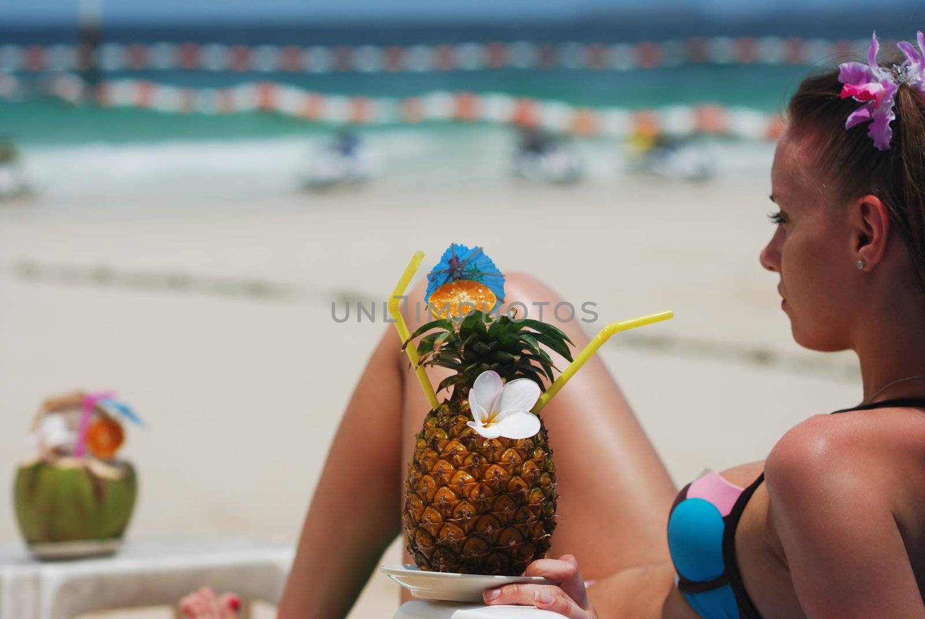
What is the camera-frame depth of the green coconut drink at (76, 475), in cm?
243.9
